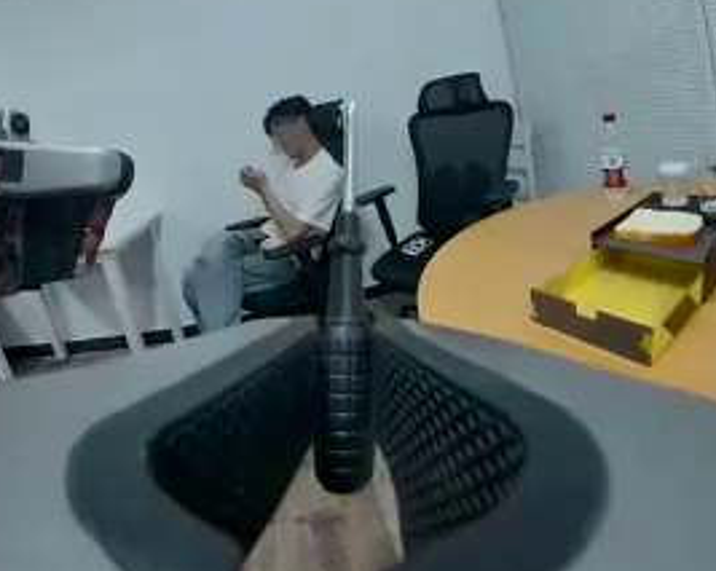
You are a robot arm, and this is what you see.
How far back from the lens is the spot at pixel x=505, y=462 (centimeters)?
7.3 centimeters

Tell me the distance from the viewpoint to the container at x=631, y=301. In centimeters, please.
57.9 centimeters

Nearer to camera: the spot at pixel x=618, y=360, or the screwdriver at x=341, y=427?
The screwdriver at x=341, y=427

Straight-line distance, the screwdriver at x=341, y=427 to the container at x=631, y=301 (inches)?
24.3 inches

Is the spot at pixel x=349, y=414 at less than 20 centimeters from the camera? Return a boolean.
True

